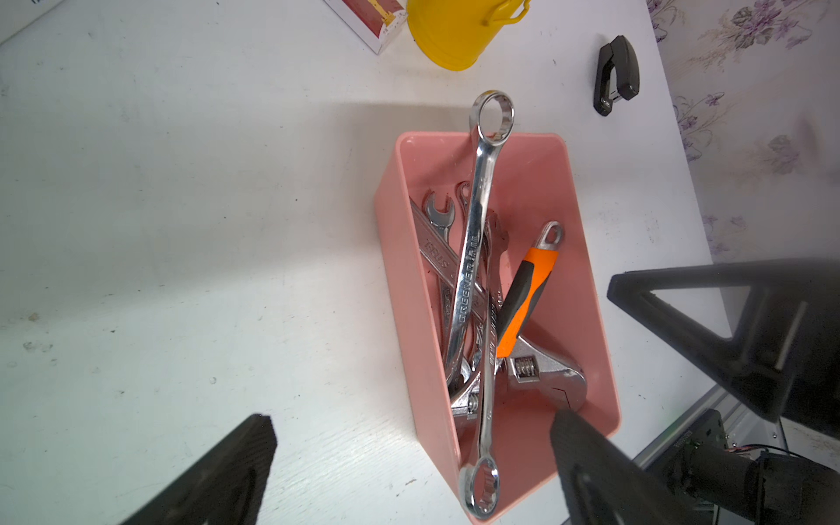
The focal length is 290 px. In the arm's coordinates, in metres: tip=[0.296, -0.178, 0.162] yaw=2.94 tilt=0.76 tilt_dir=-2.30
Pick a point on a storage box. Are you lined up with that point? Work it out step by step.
Storage box: pixel (433, 159)
Spot straight below the gripper: (333, 358)
Error right in the picture ≈ 0.062 m
Error up in the picture ≈ 0.143 m
Picture right, in the arm's axes = (cos(yaw), sin(yaw)) = (cos(2.94), sin(2.94)) = (-0.980, 0.200)
Picture up, in the arm's axes = (-sin(yaw), cos(yaw)) = (-0.200, -0.980)
Move = error right × picture right + error up × picture up = 0.062 × (-0.980, 0.200) + 0.143 × (-0.200, -0.980) = (-0.089, -0.128) m
Goal = tip + move = (0.296, -0.178) + (-0.089, -0.128) = (0.207, -0.306) m
Distance to move = √((-0.089)² + (-0.128)²) = 0.156 m
Lined up (within 0.02 m)? 0.156 ≥ 0.02, so no
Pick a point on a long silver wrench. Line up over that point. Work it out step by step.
Long silver wrench: pixel (488, 145)
Spot straight below the gripper: (333, 358)
Error right in the picture ≈ 0.085 m
Error up in the picture ≈ 0.141 m
Picture right, in the arm's axes = (cos(yaw), sin(yaw)) = (cos(2.94), sin(2.94)) = (-0.980, 0.200)
Picture up, in the arm's axes = (-sin(yaw), cos(yaw)) = (-0.200, -0.980)
Move = error right × picture right + error up × picture up = 0.085 × (-0.980, 0.200) + 0.141 × (-0.200, -0.980) = (-0.112, -0.121) m
Goal = tip + move = (0.296, -0.178) + (-0.112, -0.121) = (0.184, -0.299) m
Distance to move = √((-0.112)² + (-0.121)²) = 0.165 m
Lined up before moving (within 0.02 m)? 0.165 ≥ 0.02, so no
